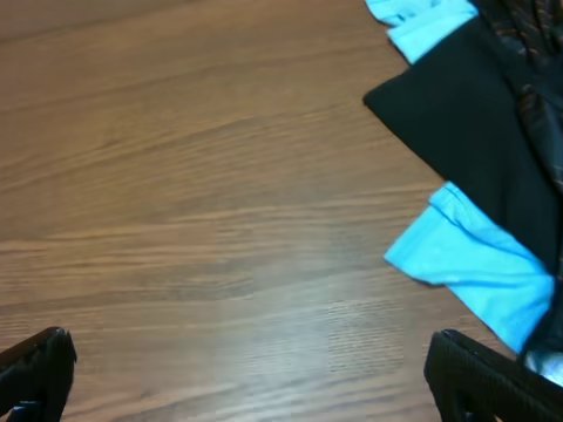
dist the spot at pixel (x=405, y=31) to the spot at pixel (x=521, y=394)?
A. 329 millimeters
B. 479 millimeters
B.

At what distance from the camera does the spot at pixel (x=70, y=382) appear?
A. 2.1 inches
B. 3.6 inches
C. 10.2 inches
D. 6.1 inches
B.

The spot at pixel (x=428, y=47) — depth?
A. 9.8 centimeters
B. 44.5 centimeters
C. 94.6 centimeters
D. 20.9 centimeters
B.

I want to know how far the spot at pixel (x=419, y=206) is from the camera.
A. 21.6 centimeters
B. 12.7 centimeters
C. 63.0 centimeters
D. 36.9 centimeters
D.

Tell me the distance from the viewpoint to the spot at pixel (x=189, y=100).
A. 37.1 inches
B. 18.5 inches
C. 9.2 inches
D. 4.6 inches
B.

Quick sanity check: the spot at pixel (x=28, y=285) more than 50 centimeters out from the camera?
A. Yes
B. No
B.

